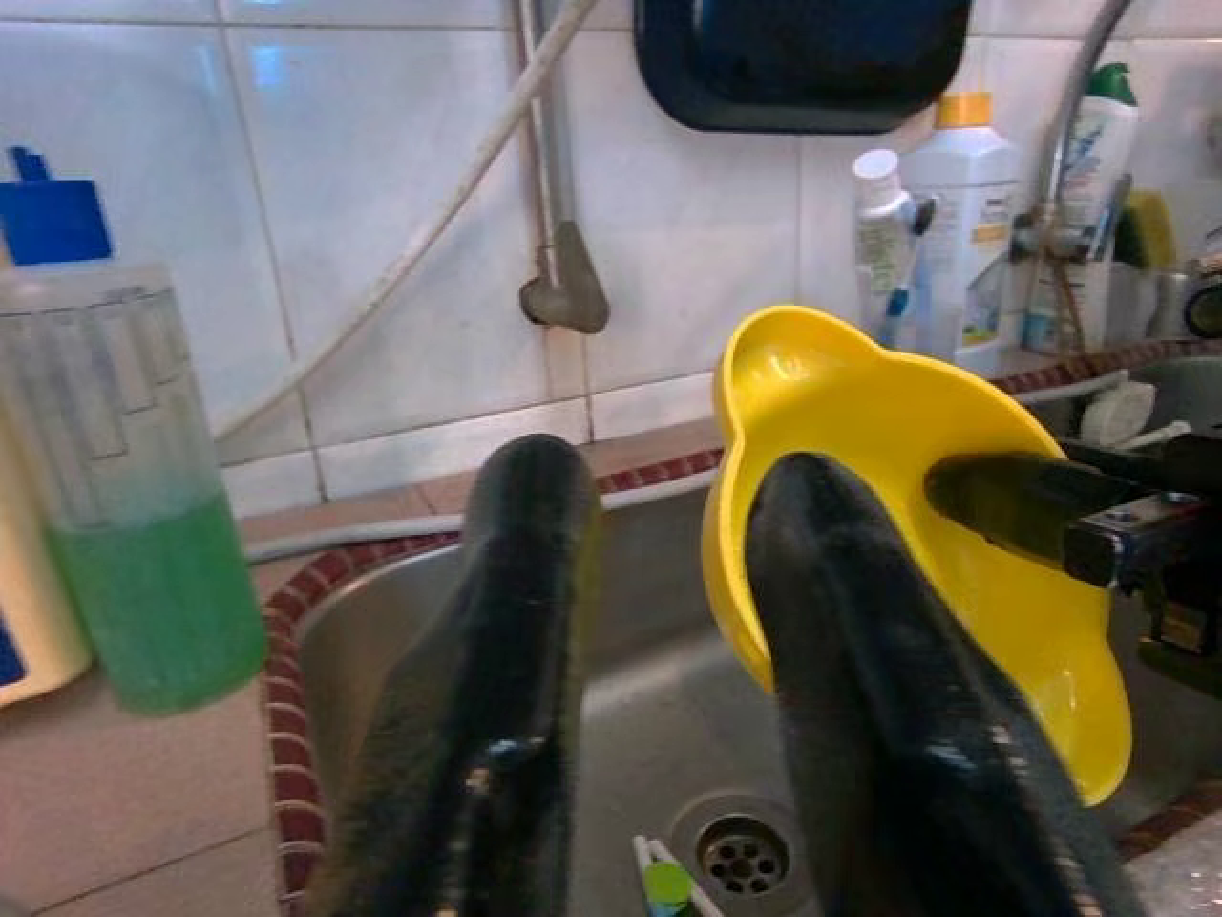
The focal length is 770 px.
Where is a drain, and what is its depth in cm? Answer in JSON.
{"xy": [745, 854], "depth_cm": 41.9}
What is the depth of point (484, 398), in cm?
52.5
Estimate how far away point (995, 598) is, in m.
0.25
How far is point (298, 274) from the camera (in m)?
0.45
